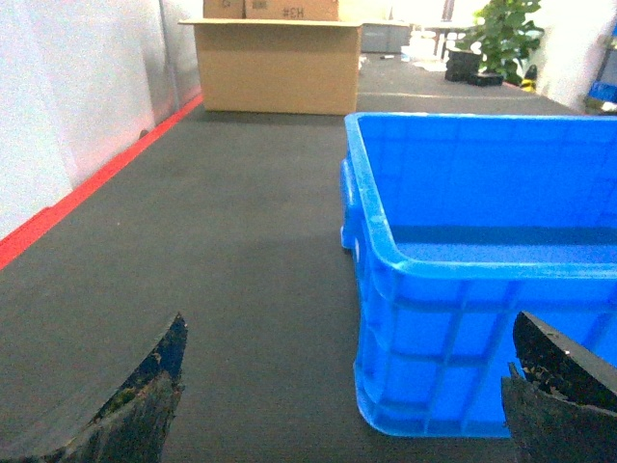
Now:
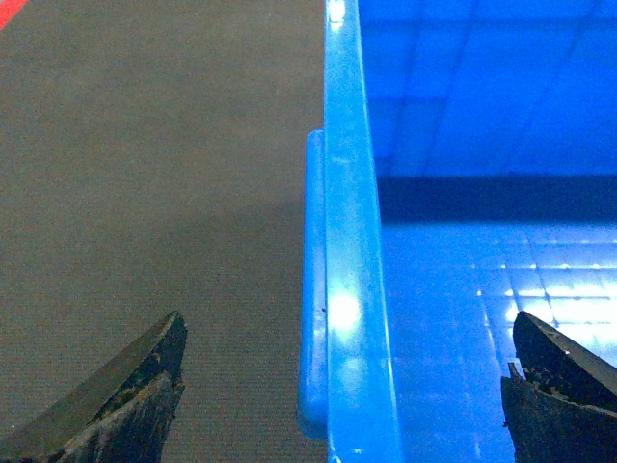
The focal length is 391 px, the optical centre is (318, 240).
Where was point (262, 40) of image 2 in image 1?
[295, 169]
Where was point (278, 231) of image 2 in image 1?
[312, 248]
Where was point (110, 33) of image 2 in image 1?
[200, 163]
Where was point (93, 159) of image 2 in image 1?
[197, 217]
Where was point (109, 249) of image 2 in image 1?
[212, 253]
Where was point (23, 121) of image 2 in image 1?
[152, 200]
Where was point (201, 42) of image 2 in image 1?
[257, 169]
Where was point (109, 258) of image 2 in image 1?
[212, 257]
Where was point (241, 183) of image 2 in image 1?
[288, 228]
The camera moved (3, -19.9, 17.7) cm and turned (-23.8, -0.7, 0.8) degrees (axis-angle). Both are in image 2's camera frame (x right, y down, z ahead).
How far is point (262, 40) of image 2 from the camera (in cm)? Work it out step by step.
Same point in image 1: (295, 169)
Lens distortion: small
Corrected for the turn = (295, 169) rotated by (23.8, 0.7, -0.8) degrees = (294, -24)
Disparity in y = -24 - 40 = -64 px
Pixels from centre = -24 - 240 = -264 px
Depth = (focal length * move down - pixels from centre * move ahead) / disparity = (391 * (-19.9) - (-264) * 17.7) / (-64) = (-7780.9 - (-4672.8)) / (-64) = -3108.1 / (-64) = 48.6 cm
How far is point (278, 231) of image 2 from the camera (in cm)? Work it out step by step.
Same point in image 1: (312, 248)
Lens distortion: small
Corrected for the turn = (312, 248) rotated by (23.8, 0.7, -0.8) degrees = (315, 77)
Disparity in y = 77 - 231 = -154 px
Pixels from centre = 77 - 240 = -163 px
Depth = (focal length * move down - pixels from centre * move ahead) / disparity = (391 * (-19.9) - (-163) * 17.7) / (-154) = (-7780.9 - (-2885.1)) / (-154) = -4895.8 / (-154) = 31.8 cm
